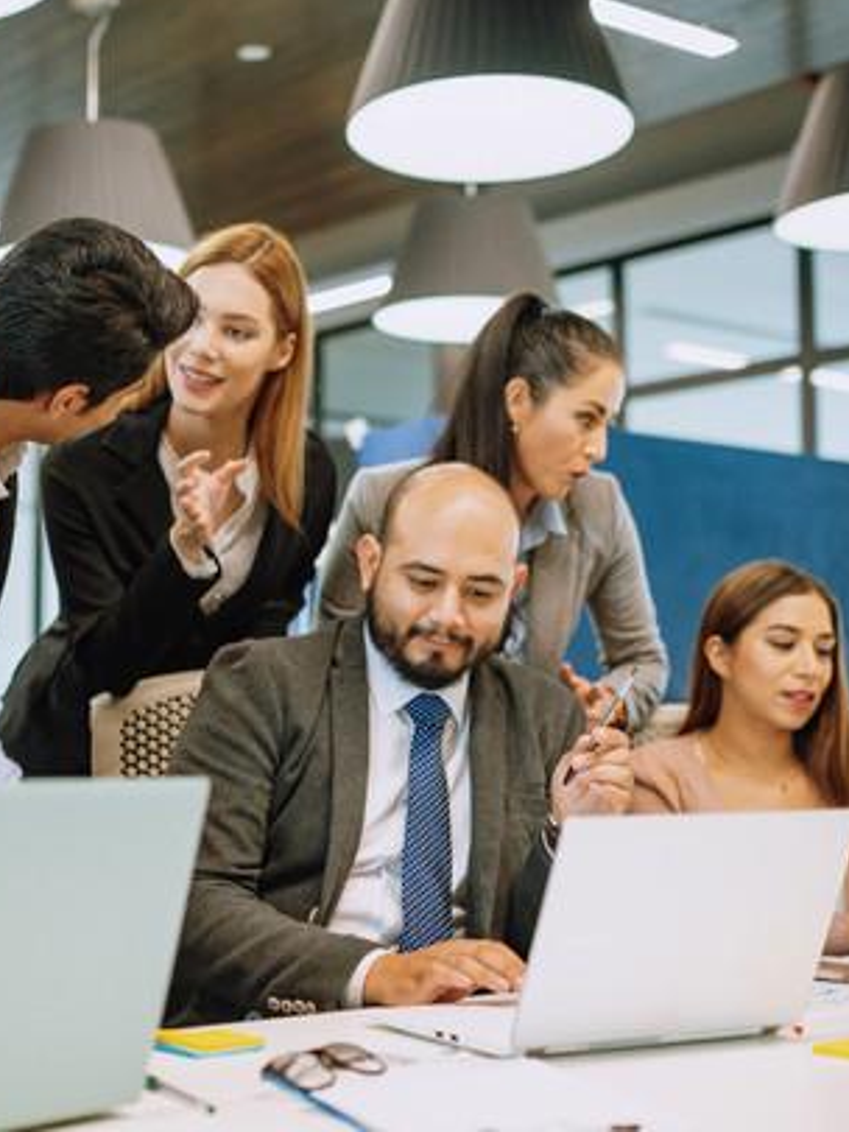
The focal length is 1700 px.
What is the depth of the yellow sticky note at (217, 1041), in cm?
139.1
